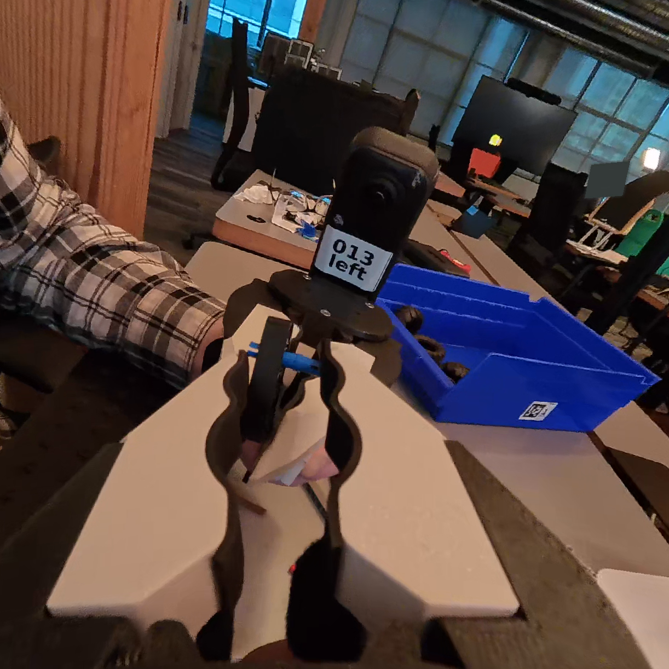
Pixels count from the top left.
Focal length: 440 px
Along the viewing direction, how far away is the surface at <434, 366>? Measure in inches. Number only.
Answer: 19.7
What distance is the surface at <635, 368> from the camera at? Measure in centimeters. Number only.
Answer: 60.1
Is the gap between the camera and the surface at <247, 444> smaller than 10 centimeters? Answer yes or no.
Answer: No.
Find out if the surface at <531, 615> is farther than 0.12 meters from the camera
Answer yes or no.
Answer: No.
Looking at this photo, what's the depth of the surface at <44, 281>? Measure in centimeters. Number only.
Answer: 33.5
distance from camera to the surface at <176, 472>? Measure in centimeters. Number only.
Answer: 7.9
